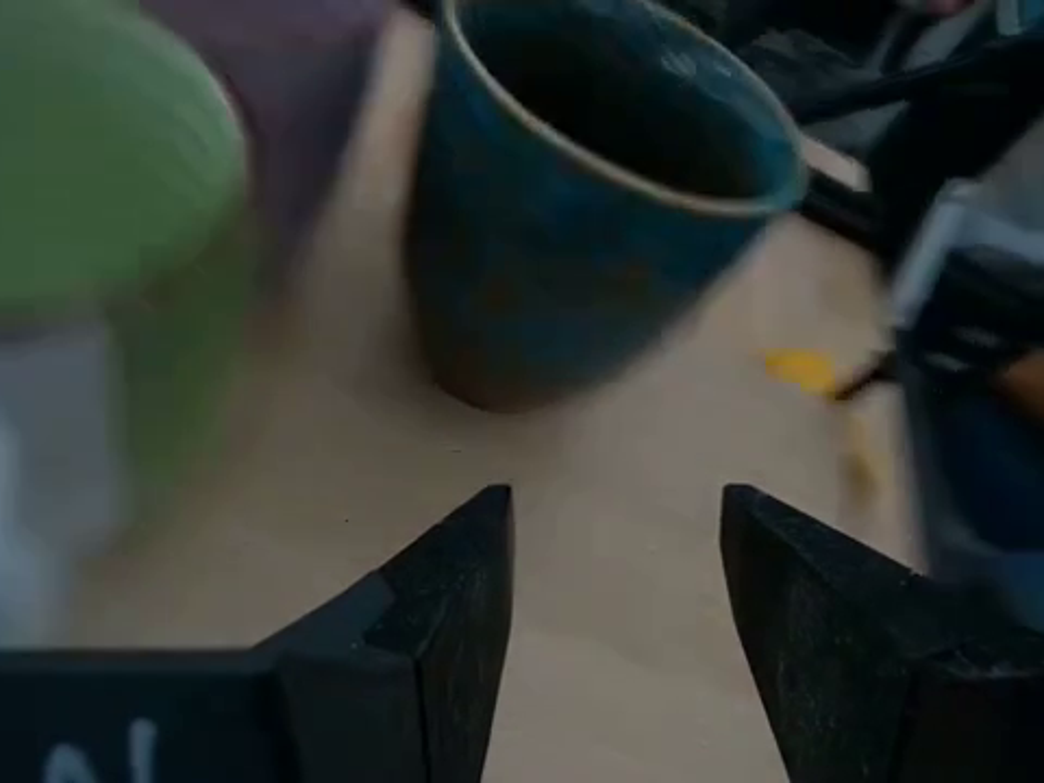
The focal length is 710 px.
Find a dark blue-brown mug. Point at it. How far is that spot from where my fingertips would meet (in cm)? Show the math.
Where the fingertips would meet: at (627, 522), depth ≈ 11.0 cm
Dark blue-brown mug: at (612, 170), depth ≈ 14.9 cm
Forward = object depth - fingertip depth = 14.9 - 11.0 = 3.9 cm
Right of the fingertips ≈ 0.0 cm
Down from the fingertips ≈ -6.7 cm
Straight-line distance = √(forward² + right² + down²) = √(3.9² + 0.0² + (-6.7)²) = 7.8 cm
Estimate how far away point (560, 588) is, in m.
0.215
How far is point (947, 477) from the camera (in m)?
1.260
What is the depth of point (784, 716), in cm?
8.4
